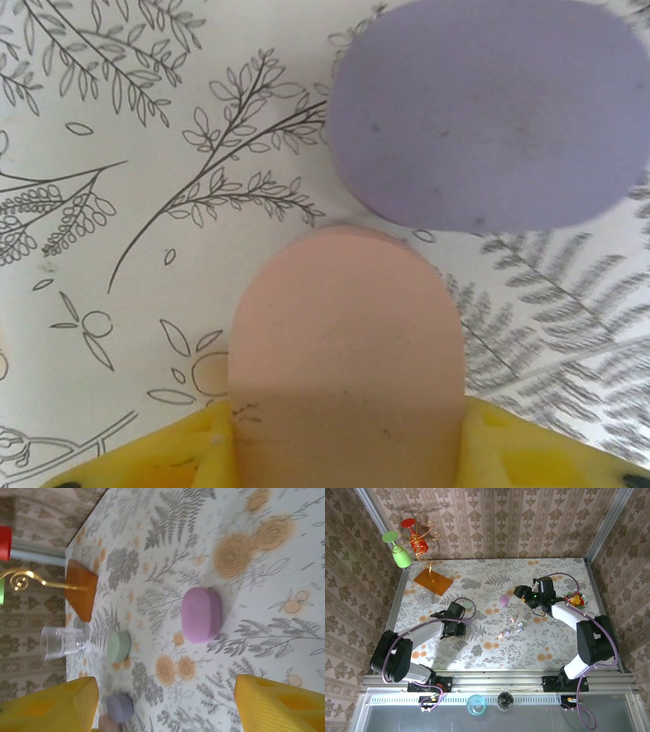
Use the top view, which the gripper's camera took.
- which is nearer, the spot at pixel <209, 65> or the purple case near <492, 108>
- Closer: the purple case near <492, 108>
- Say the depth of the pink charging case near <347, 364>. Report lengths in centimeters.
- It's about 7.7cm away.
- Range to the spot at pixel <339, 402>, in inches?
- 3.0in or so.
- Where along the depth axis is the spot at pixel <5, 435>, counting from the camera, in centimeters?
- The depth is 11.2cm.
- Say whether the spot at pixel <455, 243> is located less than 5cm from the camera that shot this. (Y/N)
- N.
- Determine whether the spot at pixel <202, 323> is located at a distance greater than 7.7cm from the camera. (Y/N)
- Y.
